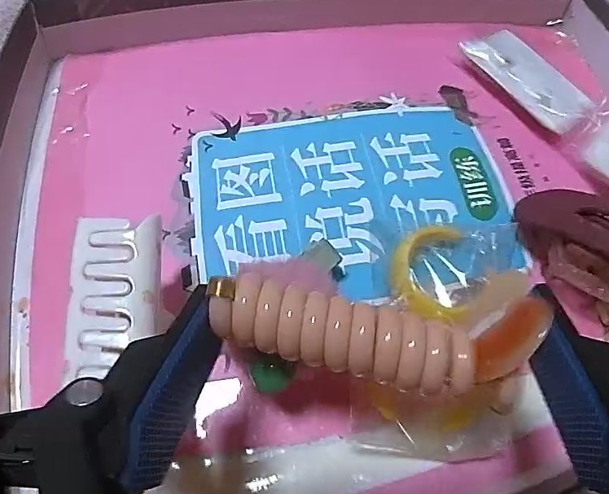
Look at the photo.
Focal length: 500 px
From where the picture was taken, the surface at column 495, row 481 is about 14.5 centimeters away.
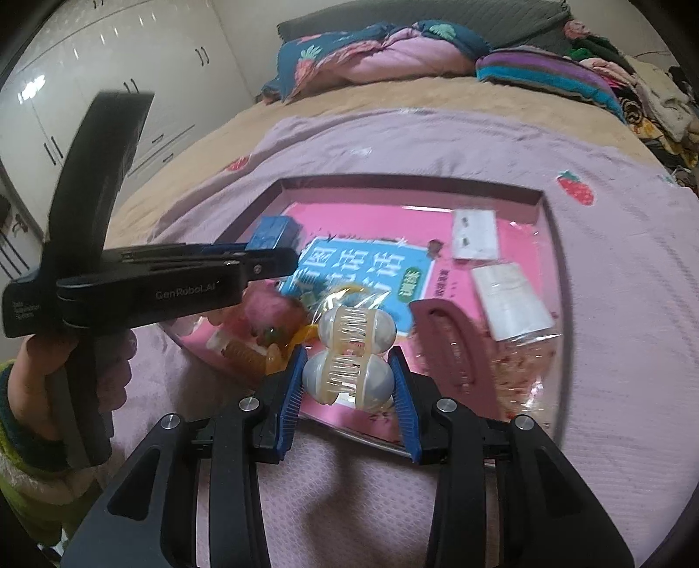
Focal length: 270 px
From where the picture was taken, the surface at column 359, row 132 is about 43.2 centimeters away.
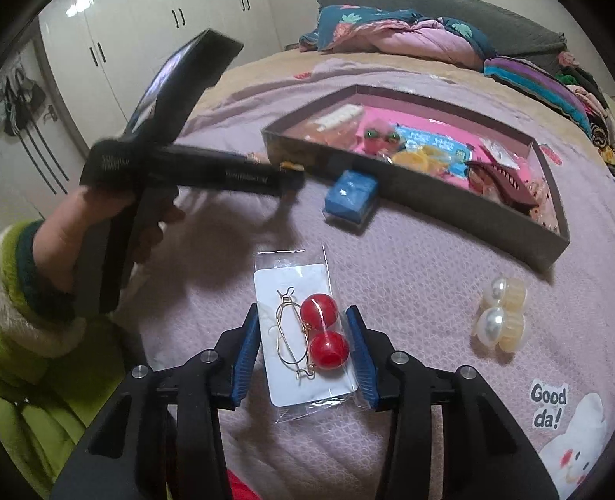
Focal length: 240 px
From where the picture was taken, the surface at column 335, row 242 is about 17.3 centimeters away.
